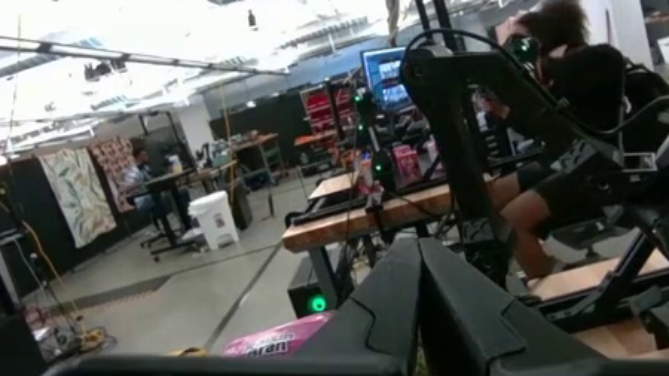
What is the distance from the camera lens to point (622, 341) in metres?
0.577

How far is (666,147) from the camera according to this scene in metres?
0.509

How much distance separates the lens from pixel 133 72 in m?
5.390

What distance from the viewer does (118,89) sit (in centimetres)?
540.6

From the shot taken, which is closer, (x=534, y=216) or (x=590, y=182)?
(x=590, y=182)

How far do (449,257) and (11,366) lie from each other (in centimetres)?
372.6

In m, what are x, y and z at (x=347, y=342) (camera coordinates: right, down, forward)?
(0.002, 0.020, 0.061)

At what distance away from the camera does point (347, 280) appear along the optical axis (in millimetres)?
2086

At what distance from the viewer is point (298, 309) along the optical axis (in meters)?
2.196

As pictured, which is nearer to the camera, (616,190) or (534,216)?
(616,190)

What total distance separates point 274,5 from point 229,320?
348.9 cm

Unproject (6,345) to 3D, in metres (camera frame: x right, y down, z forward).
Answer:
(-1.978, 0.954, 3.102)

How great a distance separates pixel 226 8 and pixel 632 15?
4109 millimetres

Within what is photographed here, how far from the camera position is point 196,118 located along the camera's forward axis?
5.677 metres

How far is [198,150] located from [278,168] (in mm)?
934

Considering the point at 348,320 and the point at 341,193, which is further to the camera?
the point at 341,193

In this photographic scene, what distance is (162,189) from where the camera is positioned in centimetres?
556.9

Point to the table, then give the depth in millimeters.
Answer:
[394,210], 1629 millimeters
